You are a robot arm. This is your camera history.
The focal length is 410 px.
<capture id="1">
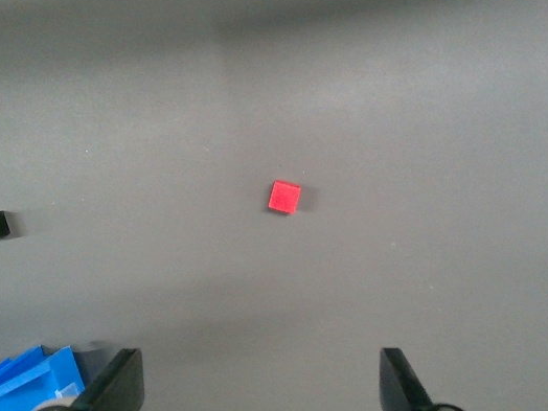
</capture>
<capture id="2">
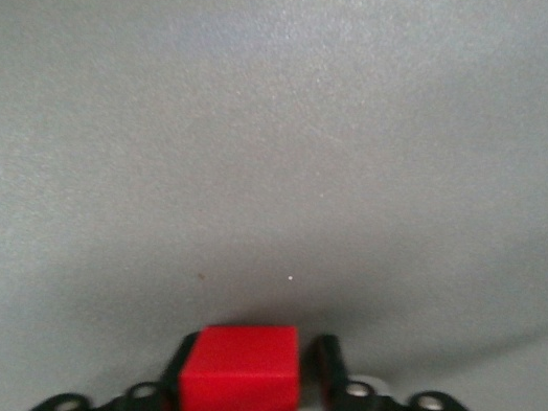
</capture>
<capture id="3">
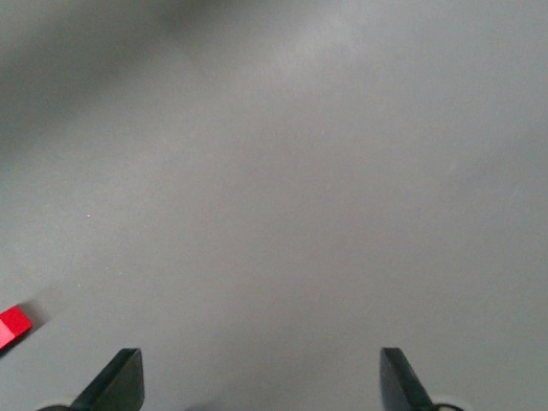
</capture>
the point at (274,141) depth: 0.490 m
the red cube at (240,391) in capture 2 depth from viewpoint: 0.115 m
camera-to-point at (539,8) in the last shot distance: 0.469 m
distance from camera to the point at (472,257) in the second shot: 0.143 m
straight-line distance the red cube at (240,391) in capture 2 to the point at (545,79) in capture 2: 0.143 m
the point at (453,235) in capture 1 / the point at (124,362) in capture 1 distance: 0.531 m
